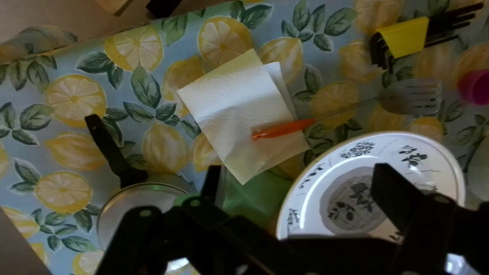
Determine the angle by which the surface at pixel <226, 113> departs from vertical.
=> ~89°
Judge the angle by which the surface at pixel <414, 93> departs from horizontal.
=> ~25°
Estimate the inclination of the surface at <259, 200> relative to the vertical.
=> ~81°
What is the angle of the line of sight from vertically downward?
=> ~22°
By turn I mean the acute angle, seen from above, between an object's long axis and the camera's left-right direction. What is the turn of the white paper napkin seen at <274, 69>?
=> ~61°
